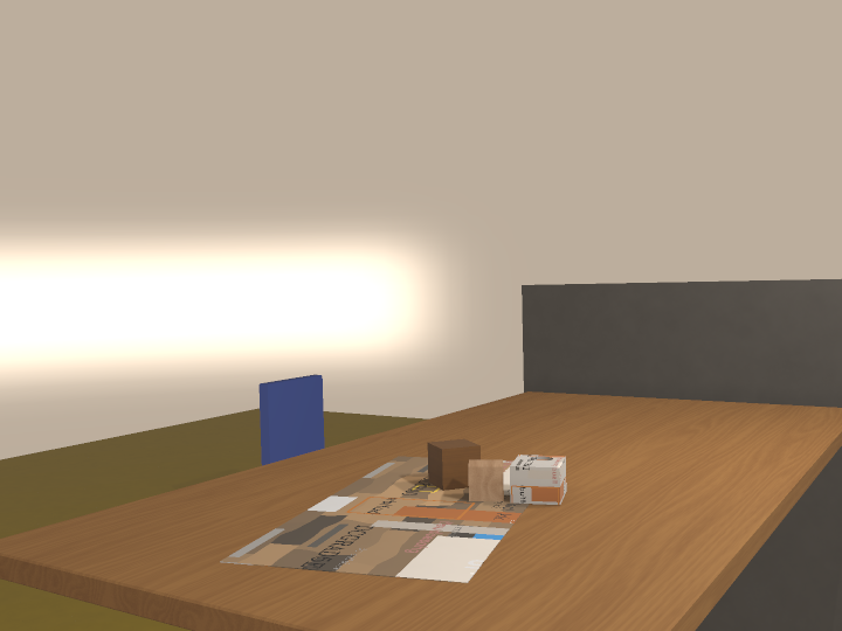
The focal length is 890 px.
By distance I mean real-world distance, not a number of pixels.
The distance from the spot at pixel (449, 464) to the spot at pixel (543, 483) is 14 centimetres.
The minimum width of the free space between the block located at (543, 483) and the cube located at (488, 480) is 1 centimetre.
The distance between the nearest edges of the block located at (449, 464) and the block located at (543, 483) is 5 centimetres.
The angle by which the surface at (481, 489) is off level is 90 deg.
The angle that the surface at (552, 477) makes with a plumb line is 0 deg.
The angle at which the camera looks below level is 2 deg.
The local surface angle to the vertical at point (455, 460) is 0 deg.
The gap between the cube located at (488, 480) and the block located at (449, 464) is 3 centimetres.
